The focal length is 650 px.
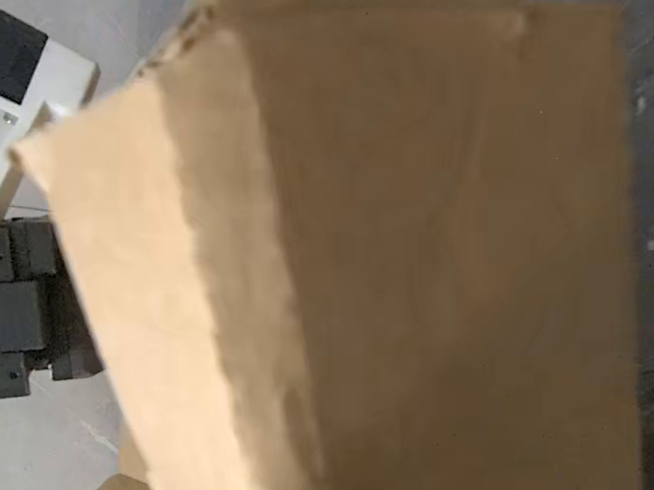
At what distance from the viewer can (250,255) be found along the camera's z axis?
0.205 ft

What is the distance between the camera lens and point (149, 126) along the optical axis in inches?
2.60

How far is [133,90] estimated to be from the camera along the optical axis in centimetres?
6.7

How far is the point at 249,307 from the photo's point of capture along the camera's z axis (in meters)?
0.063

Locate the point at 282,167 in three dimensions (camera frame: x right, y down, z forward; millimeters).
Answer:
(-4, -6, 61)

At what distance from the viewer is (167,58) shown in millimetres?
63

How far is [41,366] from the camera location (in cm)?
29.9

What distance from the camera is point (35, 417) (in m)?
0.758

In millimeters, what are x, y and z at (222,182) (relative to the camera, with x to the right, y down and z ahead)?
(-9, -5, 62)

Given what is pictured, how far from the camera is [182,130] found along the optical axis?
6.2 cm

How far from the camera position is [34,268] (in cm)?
28.7
